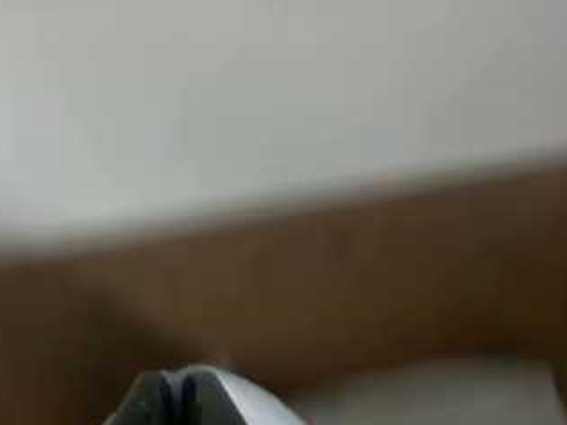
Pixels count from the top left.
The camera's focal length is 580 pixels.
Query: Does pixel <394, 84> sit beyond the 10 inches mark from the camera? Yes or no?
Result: Yes.
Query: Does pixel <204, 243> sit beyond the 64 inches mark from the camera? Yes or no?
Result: No.
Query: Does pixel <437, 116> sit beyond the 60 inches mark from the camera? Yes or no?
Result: No.
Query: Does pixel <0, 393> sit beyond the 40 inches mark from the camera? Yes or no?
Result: No.
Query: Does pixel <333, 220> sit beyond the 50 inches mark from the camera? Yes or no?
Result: No.
